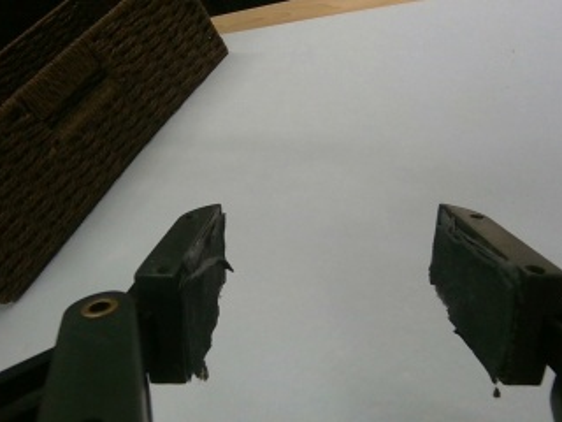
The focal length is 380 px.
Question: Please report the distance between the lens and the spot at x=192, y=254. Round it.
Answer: 3 inches

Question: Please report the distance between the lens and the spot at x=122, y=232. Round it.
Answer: 14 inches

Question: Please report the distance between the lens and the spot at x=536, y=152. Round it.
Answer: 9 inches

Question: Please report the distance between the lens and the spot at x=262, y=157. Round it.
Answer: 13 inches

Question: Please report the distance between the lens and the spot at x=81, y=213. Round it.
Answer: 16 inches

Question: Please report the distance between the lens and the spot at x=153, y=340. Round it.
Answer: 3 inches

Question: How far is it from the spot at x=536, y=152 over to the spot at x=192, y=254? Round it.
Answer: 9 inches

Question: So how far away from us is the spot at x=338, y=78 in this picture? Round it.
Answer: 14 inches

